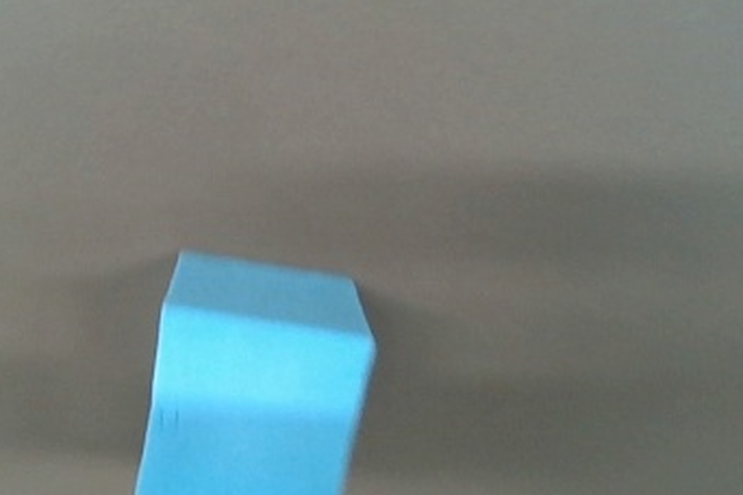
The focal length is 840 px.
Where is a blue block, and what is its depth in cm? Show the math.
Pixel: (268, 348)
Endpoints: (154, 381), (358, 410)
Size in pixels = sqrt((358 - 154)**2 + (410 - 381)**2) = 206 px
Physical size ~ 5.8 cm
Distance = focal length * physical size / size in pixels = 840 * 5.8 / 206 = 23.7 cm
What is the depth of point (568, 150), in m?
0.284
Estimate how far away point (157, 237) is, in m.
0.289
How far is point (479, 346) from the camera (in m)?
0.300
